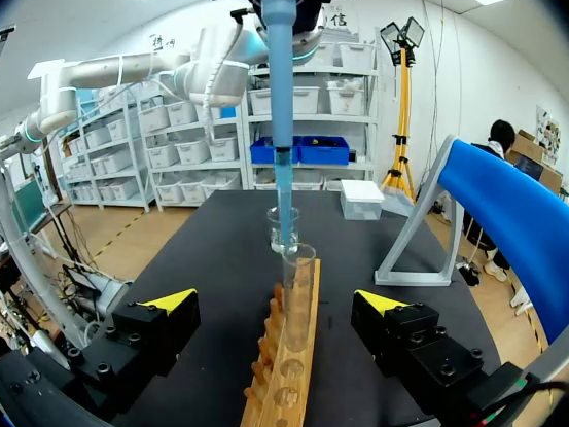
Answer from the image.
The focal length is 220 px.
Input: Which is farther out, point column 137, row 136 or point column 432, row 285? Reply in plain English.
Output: Seen from the camera, of point column 137, row 136 and point column 432, row 285 the further one is point column 137, row 136.
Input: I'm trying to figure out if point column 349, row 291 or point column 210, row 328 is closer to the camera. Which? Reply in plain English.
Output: Looking at point column 349, row 291 and point column 210, row 328, the camera sits closer to point column 210, row 328.
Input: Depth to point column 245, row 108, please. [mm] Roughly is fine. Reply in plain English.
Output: The photo places point column 245, row 108 at a depth of 1677 mm.
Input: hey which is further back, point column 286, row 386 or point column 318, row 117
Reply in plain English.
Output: In terms of distance to the camera, between point column 286, row 386 and point column 318, row 117 the larger belongs to point column 318, row 117.
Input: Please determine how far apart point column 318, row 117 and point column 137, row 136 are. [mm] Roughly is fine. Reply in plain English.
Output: distance from point column 318, row 117 to point column 137, row 136 is roughly 2061 mm
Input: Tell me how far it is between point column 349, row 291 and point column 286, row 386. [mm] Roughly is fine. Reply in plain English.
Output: The vector from point column 349, row 291 to point column 286, row 386 has a length of 232 mm.
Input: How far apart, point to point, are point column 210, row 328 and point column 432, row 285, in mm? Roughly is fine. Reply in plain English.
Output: The direct distance between point column 210, row 328 and point column 432, row 285 works out to 402 mm.
